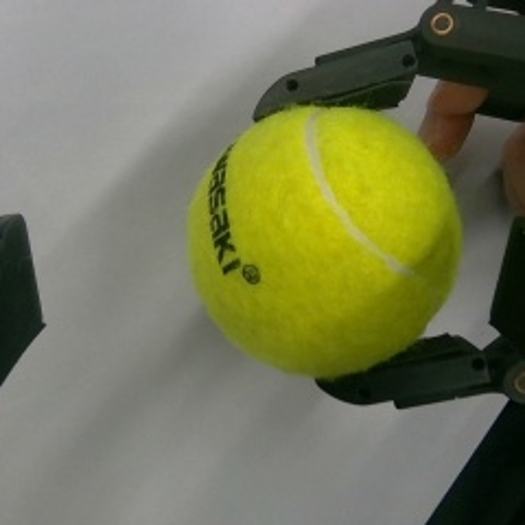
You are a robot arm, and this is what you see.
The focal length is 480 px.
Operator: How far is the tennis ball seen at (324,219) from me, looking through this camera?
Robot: 9.3 centimetres
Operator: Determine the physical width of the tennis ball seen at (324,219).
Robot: 6.1 centimetres
